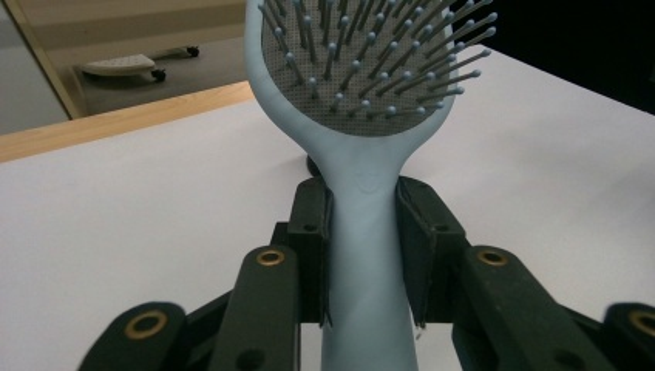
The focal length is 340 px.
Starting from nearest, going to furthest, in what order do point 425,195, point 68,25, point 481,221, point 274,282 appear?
point 274,282
point 425,195
point 481,221
point 68,25

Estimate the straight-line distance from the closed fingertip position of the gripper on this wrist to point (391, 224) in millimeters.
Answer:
25

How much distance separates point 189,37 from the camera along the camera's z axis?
52.11 inches

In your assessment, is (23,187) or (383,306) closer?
(383,306)

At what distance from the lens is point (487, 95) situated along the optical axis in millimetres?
457

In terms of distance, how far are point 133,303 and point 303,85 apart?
21.2 cm

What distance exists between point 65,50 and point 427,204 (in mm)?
1450

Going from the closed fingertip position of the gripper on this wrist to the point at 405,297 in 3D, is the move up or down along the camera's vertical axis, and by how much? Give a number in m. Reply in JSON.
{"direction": "down", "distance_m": 0.021}

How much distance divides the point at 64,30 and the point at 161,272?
1.259 m

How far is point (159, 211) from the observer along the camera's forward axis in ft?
0.926

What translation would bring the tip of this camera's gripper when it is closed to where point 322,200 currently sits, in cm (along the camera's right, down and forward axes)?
(-1.1, -0.4, -3.1)

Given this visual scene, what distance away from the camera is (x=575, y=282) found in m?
0.244

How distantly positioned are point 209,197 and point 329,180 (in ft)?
0.774

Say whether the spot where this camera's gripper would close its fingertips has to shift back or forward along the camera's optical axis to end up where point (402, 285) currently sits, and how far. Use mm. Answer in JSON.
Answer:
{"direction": "back", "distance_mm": 28}

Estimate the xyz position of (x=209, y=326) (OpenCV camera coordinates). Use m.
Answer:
(-0.023, 0.028, 0.066)

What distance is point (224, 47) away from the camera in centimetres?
210.1

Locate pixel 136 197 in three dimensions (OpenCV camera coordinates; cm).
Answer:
(-16.8, 1.0, 29.4)

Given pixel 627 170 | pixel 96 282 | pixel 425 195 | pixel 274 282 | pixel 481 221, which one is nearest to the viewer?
pixel 274 282

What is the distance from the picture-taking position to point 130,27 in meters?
1.185

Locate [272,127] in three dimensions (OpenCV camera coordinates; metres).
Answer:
(-0.063, -0.066, 0.381)

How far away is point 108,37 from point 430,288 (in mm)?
1457

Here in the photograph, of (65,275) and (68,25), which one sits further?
(68,25)

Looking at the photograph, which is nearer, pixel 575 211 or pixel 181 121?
pixel 575 211

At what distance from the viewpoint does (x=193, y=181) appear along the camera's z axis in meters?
0.311

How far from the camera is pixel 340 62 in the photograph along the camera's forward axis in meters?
0.080

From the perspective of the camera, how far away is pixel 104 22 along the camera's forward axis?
3.713 ft
